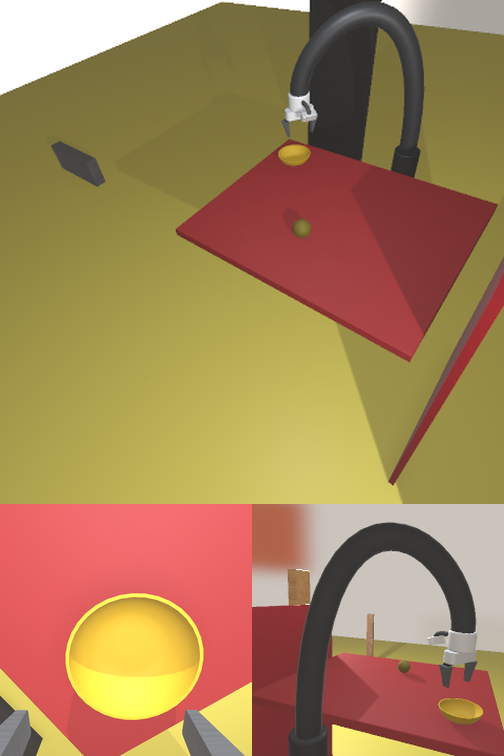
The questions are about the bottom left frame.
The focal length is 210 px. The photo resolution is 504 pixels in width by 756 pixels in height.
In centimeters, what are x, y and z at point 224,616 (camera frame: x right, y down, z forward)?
(9.7, -1.3, 21.6)

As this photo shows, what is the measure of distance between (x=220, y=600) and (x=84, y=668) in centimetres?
14.8

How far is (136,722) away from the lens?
0.245 metres

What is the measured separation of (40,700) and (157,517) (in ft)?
0.722

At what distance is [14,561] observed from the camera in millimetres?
185

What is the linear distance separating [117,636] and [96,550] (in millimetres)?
83

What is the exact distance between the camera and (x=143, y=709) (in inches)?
8.16

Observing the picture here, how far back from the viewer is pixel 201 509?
7.33 inches

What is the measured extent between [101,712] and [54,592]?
122 mm

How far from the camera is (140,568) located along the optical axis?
0.196 m

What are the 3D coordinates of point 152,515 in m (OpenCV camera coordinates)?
(0.022, -0.100, 0.184)

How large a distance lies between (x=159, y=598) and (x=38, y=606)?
115mm

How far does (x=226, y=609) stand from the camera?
8.43 inches

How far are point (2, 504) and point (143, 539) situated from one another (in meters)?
0.124

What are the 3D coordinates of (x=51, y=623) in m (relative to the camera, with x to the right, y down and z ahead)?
(-0.075, -0.007, 0.204)

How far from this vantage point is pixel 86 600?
0.657 feet

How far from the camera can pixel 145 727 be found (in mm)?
248

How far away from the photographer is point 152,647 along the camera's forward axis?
215mm
